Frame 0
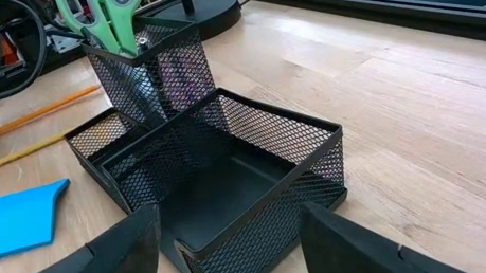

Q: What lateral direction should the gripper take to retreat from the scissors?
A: right
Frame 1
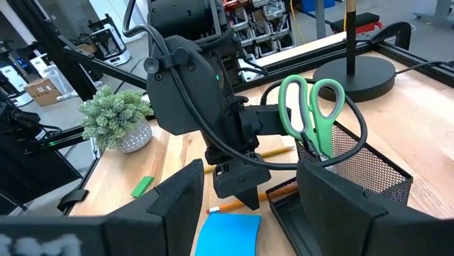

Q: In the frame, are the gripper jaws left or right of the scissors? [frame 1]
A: left
